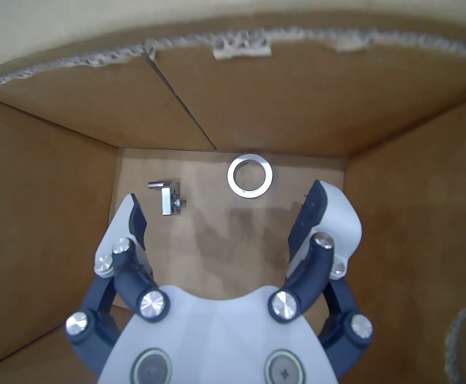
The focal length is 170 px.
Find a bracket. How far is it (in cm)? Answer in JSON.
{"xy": [167, 198], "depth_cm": 20.0}
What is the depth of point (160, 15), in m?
0.06
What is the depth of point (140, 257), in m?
0.08
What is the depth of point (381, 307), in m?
0.11
